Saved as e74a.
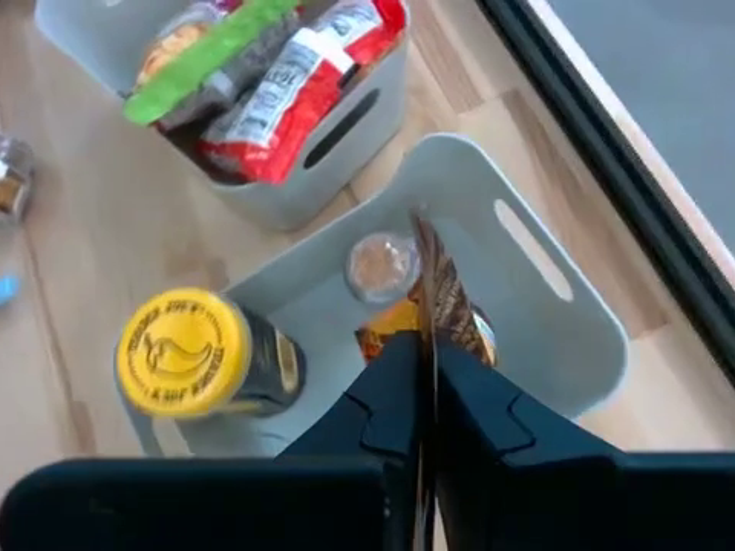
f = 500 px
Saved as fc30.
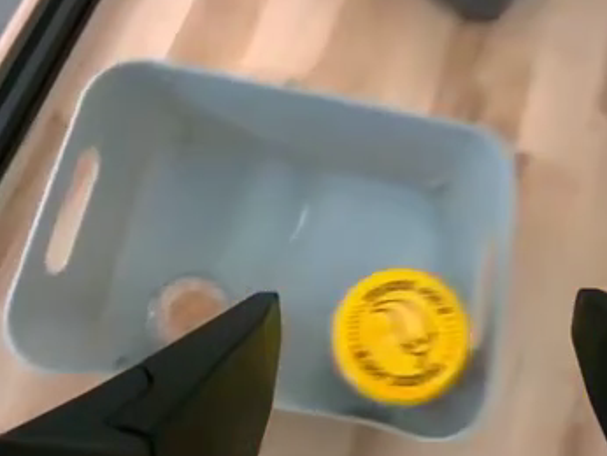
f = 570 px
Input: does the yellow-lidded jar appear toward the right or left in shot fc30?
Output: right
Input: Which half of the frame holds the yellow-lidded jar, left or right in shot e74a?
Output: left
